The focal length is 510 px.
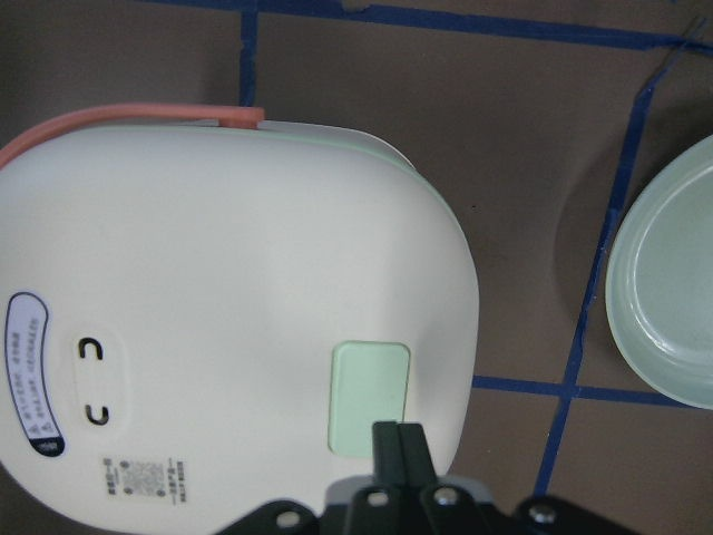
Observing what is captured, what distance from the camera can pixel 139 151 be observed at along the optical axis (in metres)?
0.163

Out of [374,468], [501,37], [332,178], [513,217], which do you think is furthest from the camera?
[513,217]

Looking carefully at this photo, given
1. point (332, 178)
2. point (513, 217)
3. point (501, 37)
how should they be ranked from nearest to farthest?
point (332, 178) → point (501, 37) → point (513, 217)

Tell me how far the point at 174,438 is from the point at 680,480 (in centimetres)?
40.5

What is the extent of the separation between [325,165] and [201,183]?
39 millimetres

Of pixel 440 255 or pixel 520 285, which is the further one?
pixel 520 285

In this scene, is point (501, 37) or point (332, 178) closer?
point (332, 178)

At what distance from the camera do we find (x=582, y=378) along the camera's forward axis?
379mm

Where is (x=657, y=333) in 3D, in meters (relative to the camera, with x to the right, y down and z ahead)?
(0.203, 0.048, 0.354)

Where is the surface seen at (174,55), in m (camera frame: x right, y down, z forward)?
(-0.116, -0.128, 0.316)

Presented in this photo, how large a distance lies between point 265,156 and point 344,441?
10.1 centimetres

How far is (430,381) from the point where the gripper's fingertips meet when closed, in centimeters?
2.9

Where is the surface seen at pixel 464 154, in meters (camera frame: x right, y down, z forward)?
(0.065, -0.070, 0.331)

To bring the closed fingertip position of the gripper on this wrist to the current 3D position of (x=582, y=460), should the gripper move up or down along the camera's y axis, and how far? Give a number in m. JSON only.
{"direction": "down", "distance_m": 0.094}

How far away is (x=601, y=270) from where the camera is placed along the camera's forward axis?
1.156 feet

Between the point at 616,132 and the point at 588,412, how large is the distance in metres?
0.206

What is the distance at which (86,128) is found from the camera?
7.31 inches

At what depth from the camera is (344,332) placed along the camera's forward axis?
169mm

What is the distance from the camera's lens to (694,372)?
362 mm

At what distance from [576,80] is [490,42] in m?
0.058

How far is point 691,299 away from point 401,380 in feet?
0.898

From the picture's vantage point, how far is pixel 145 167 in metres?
0.161

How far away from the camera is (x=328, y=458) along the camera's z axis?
18.3 centimetres

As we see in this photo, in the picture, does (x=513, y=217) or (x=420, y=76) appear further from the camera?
(x=513, y=217)

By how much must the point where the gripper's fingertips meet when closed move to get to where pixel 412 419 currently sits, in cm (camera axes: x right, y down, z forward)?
(0.7, -0.6, 2.1)

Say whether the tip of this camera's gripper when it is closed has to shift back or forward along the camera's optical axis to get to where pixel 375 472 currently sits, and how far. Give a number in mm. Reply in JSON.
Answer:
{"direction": "back", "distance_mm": 28}

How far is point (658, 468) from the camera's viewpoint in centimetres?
40.2
